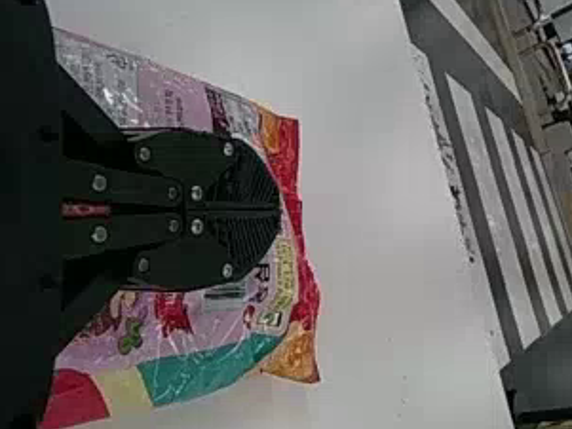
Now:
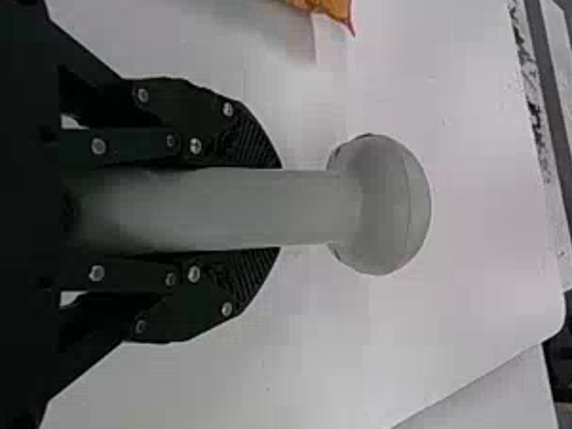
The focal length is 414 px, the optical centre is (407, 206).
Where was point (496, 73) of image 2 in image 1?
[447, 265]
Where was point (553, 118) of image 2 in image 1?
[471, 195]
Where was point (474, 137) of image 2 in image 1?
[436, 363]
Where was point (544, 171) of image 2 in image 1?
[468, 250]
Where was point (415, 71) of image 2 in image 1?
[375, 322]
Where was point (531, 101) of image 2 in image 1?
[451, 184]
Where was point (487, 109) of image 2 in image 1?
[444, 317]
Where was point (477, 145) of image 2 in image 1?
[441, 371]
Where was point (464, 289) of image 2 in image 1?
out of view
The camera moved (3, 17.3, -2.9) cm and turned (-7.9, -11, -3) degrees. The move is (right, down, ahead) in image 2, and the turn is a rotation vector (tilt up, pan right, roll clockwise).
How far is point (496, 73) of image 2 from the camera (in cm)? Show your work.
Same point in image 1: (447, 265)
Lens distortion: small
With the camera's turn undone = (447, 265) rotated by (7.9, 11, 3) degrees = (527, 213)
Parallax in y = 213 − 73 = 140 px
Pixels from centre = 213 − 206 = 7 px
Depth = (focal length × move down − pixels from centre × move ahead) / parallax = (414 × 17.3 − 7 × (-2.9)) / 140 = (7162.2 − (-20.3)) / 140 = 7182.5 / 140 = 51.3 cm
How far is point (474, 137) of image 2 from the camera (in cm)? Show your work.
Same point in image 1: (436, 363)
Lens distortion: small
With the camera's turn undone = (436, 363) rotated by (7.9, 11, 3) degrees = (508, 307)
Parallax in y = 307 − 137 = 170 px
Pixels from centre = 307 − 206 = 101 px
Depth = (focal length × move down − pixels from centre × move ahead) / parallax = (414 × 17.3 − 101 × (-2.9)) / 170 = (7162.2 − (-292.9)) / 170 = 7455.1 / 170 = 43.9 cm
